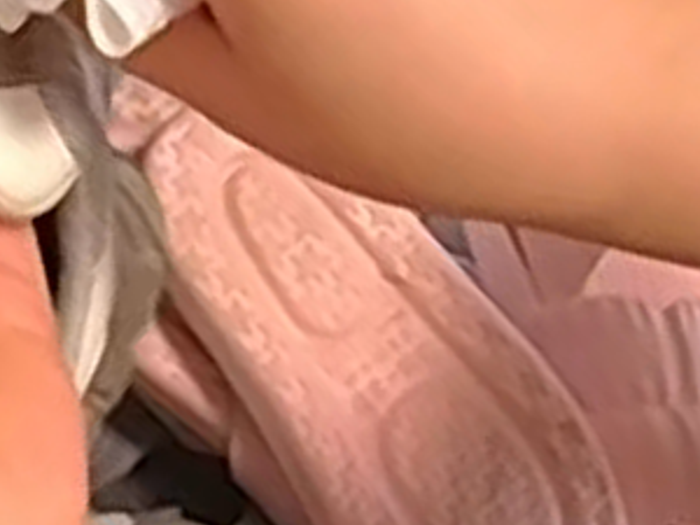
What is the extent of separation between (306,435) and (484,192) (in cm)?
35.9

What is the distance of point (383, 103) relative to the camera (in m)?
0.31

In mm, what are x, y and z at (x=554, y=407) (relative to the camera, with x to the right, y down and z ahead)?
(78, 55, 697)

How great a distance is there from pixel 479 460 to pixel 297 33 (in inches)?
15.86

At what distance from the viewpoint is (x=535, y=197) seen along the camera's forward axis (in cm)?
32.0

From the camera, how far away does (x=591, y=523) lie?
27.25 inches

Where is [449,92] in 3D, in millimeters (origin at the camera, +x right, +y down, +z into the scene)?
(17, -29, 308)

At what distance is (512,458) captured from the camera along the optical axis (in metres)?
0.69

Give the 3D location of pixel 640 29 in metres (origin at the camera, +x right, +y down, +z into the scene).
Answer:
(0.050, -0.040, 0.315)

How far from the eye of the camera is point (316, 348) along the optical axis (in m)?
0.67

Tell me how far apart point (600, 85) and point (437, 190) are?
3.3 cm

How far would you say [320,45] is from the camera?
0.990 feet

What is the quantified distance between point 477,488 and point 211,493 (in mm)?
128

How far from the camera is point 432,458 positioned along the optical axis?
2.227ft

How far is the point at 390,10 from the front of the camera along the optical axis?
30.0 centimetres

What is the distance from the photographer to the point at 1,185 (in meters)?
0.34

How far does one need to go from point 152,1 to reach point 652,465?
45.7 cm

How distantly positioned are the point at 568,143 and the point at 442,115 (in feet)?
0.07
